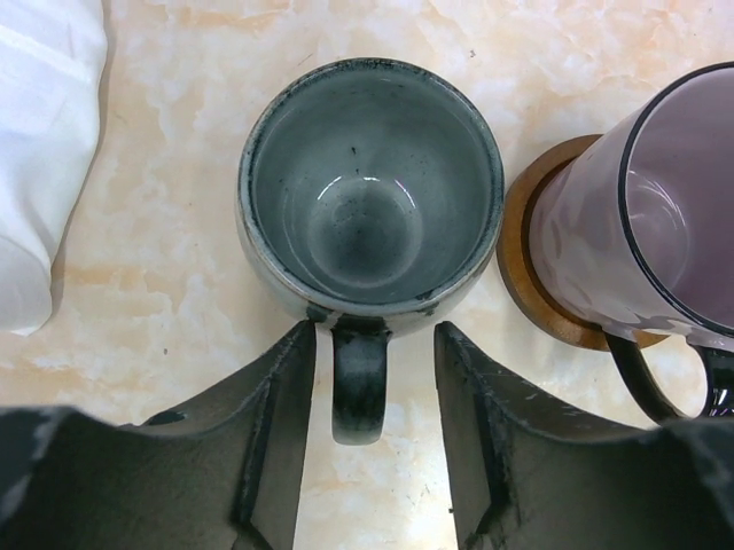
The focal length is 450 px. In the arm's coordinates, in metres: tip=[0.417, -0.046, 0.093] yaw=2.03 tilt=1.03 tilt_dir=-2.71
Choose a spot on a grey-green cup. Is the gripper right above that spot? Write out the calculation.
Grey-green cup: at (371, 188)
Going straight down, the gripper lands at: (375, 333)
Gap right in the picture ~ -0.001 m
Gap up in the picture ~ 0.054 m
Picture right, in the arm's axes = (cos(yaw), sin(yaw)) = (cos(2.03), sin(2.03)) = (-0.443, 0.896)
Picture up, in the arm's axes = (-sin(yaw), cos(yaw)) = (-0.896, -0.443)
Move = gap right * picture right + gap up * picture up = -0.001 * (-0.443, 0.896) + 0.054 * (-0.896, -0.443) = (-0.048, -0.025) m
Target = tip + move = (0.417, -0.046) + (-0.048, -0.025) = (0.369, -0.071) m
Length of the move = sqrt((-0.048)**2 + (-0.025)**2) = 0.054 m
Lined up (within 0.02 m)? 0.054 >= 0.02, so no
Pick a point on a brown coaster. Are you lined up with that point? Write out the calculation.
Brown coaster: at (575, 331)
Going straight down, the gripper lands at: (375, 333)
Gap right in the picture ~ 0.098 m
Gap up in the picture ~ 0.003 m
Picture right, in the arm's axes = (cos(yaw), sin(yaw)) = (cos(2.03), sin(2.03)) = (-0.443, 0.896)
Picture up, in the arm's axes = (-sin(yaw), cos(yaw)) = (-0.896, -0.443)
Move = gap right * picture right + gap up * picture up = 0.098 * (-0.443, 0.896) + 0.003 * (-0.896, -0.443) = (-0.046, 0.086) m
Target = tip + move = (0.417, -0.046) + (-0.046, 0.086) = (0.371, 0.040) m
Length of the move = sqrt((-0.046)**2 + 0.086**2) = 0.098 m
Lined up (within 0.02 m)? 0.098 >= 0.02, so no
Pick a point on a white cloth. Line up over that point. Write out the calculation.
White cloth: at (52, 39)
Going straight down, the gripper lands at: (375, 333)
Gap right in the picture ~ -0.150 m
Gap up in the picture ~ 0.138 m
Picture right, in the arm's axes = (cos(yaw), sin(yaw)) = (cos(2.03), sin(2.03)) = (-0.443, 0.896)
Picture up, in the arm's axes = (-sin(yaw), cos(yaw)) = (-0.896, -0.443)
Move = gap right * picture right + gap up * picture up = -0.150 * (-0.443, 0.896) + 0.138 * (-0.896, -0.443) = (-0.057, -0.196) m
Target = tip + move = (0.417, -0.046) + (-0.057, -0.196) = (0.360, -0.242) m
Length of the move = sqrt((-0.057)**2 + (-0.196)**2) = 0.204 m
Lined up before the move (within 0.02 m)? 0.204 >= 0.02, so no
